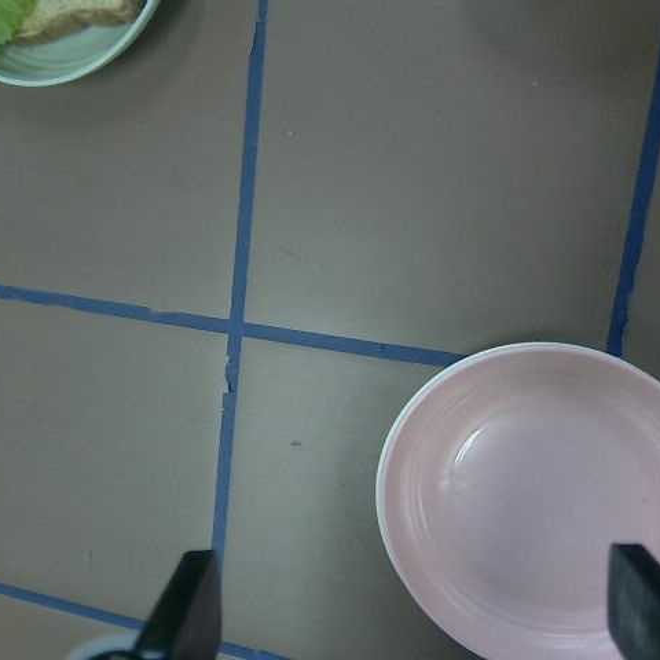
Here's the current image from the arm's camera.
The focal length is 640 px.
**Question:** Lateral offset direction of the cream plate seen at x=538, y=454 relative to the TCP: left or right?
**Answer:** right

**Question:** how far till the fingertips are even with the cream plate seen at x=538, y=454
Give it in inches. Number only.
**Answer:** 9.2

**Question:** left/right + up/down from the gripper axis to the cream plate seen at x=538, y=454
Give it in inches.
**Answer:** 3.8 to the right, 1.8 down

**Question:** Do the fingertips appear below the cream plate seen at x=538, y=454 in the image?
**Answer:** yes

